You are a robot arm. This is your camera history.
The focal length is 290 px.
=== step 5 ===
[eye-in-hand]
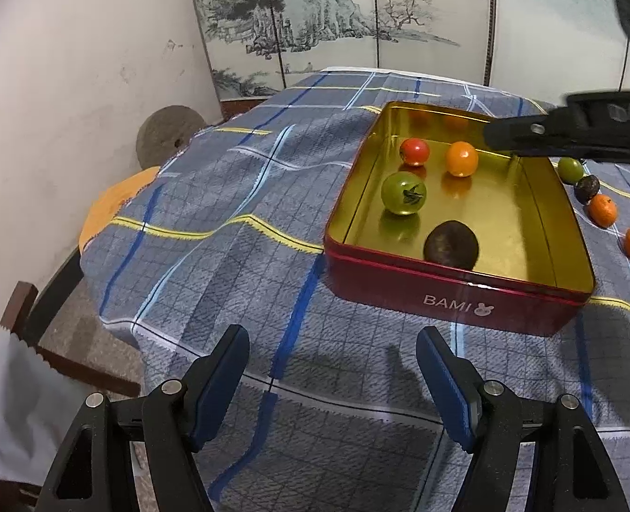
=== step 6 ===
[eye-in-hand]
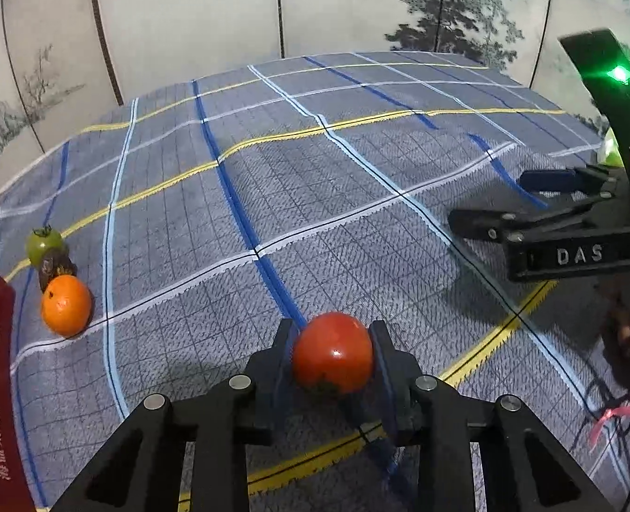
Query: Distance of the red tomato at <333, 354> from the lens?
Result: 9.3cm
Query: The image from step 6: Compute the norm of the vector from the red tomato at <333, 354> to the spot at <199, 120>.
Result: 30.2cm
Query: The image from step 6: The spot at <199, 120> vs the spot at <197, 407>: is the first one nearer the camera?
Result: No
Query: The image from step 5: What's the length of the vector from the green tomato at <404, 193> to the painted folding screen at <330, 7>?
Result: 120.2cm
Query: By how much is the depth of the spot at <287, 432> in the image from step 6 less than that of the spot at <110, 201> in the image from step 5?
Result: 54.9cm
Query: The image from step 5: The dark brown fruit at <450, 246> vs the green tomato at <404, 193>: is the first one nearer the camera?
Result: Yes
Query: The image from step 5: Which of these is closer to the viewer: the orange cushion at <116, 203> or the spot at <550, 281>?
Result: The spot at <550, 281>
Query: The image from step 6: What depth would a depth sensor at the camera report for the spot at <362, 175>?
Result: 20.1cm
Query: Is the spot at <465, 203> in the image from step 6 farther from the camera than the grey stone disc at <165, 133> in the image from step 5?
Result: No
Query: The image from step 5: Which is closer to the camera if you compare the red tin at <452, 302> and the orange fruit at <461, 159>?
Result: The red tin
